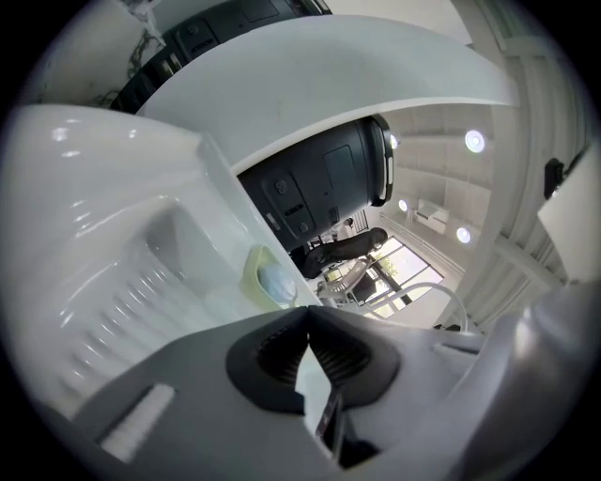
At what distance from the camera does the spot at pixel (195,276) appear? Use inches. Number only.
5.2
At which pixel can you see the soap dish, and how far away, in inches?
(268,279), 7.0 inches
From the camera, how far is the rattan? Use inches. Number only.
no rattan in view
